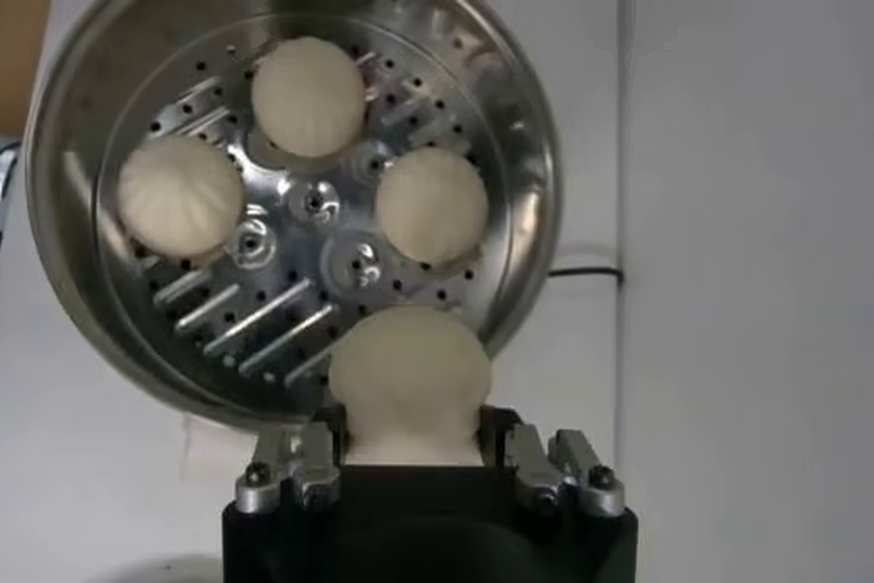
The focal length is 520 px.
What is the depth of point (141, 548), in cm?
44.5
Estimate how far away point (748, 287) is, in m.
0.377
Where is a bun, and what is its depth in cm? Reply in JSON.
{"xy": [409, 381], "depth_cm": 22.4}
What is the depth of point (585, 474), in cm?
15.5
